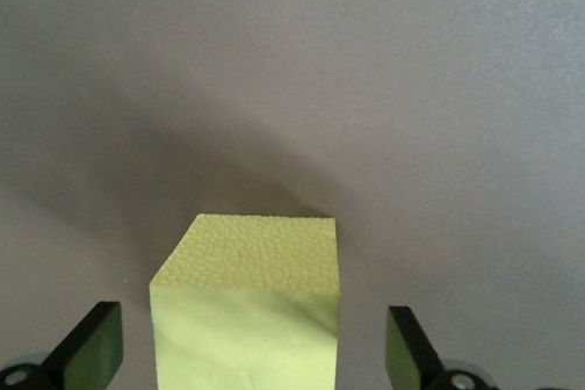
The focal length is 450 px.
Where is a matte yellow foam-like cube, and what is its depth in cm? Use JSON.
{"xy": [245, 295], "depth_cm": 13.6}
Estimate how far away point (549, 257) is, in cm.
18.7
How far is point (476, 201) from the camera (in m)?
0.18
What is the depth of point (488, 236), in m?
0.19
